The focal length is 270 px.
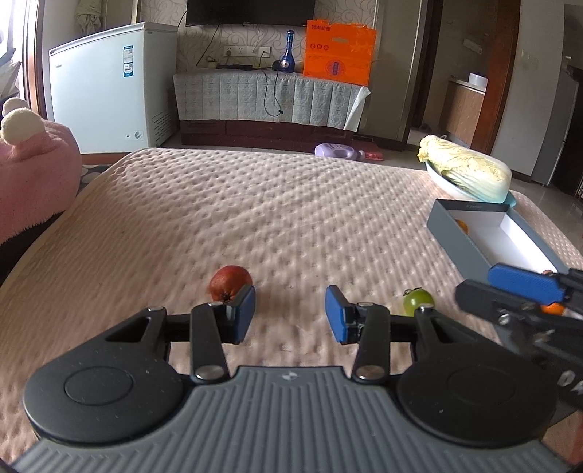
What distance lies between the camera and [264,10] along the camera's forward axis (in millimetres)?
1412

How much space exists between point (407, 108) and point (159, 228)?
212.7 centimetres

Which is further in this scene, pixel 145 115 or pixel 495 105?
pixel 495 105

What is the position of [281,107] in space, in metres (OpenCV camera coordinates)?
(-0.057, -0.723, 1.527)

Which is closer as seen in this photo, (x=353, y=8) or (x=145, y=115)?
(x=145, y=115)

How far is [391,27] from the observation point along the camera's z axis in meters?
1.485

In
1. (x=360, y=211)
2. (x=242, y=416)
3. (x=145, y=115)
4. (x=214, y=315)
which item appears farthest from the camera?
(x=145, y=115)

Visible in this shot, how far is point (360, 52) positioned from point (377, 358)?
5.459ft

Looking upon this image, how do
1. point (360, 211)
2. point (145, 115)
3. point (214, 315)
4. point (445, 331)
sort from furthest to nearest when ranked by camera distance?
point (145, 115)
point (360, 211)
point (214, 315)
point (445, 331)

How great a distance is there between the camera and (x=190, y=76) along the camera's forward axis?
139.9 centimetres

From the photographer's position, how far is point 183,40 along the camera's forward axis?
1.557 meters

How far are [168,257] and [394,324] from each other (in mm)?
213

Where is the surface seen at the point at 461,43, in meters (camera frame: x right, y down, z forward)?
(2.132, -2.313, 2.302)

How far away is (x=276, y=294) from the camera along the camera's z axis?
22.2 centimetres

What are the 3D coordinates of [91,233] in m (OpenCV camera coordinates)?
(-0.225, 0.006, 0.248)

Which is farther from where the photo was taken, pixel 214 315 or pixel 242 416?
pixel 214 315

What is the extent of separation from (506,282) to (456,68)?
3694 mm

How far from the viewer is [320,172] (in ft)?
1.365

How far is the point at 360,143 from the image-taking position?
185.0 cm

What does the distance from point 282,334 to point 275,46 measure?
6.539 feet

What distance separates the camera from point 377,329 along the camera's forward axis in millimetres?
82

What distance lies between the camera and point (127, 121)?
133.2 cm

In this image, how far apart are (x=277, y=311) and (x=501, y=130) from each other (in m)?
2.808
